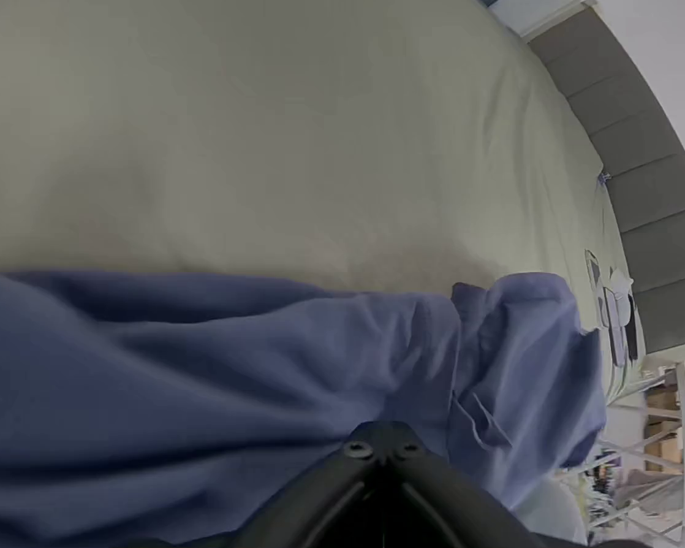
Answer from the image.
Of the point at column 272, row 181 and the point at column 425, row 505, the one sitting further away is the point at column 272, row 181.
The picture puts the point at column 562, row 97 at a depth of thirty-four inches.
The straight-line distance between the point at column 425, row 505 and the point at column 205, row 352 is four inches.
By my estimate, the point at column 205, row 352 is five inches from the camera.
